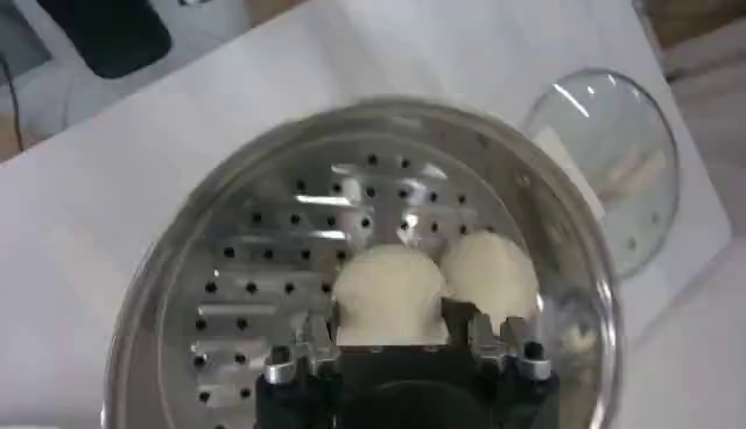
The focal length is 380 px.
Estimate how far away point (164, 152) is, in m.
0.37
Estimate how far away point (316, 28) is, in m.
0.41
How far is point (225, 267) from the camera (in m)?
0.24
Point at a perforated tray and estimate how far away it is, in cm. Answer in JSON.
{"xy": [293, 250], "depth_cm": 25.2}
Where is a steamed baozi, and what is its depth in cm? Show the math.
Location: (391, 292)
Endpoints: (332, 294), (447, 294)
Span in pixels = 447 − 332 = 115 px
True span ≈ 6.3 cm
Distance from the camera = focal length × true span / span in pixels = 380 × 6.3 / 115 = 20.8 cm
